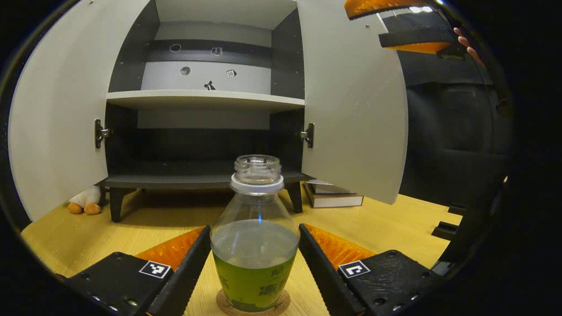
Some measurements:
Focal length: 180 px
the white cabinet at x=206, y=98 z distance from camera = 31.3 cm
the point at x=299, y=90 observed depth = 42.4 cm
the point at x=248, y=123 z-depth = 57.2 cm
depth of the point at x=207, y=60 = 48.4 cm
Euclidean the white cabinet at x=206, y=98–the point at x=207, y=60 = 32.5 cm
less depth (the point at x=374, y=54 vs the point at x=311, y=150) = the point at x=374, y=54
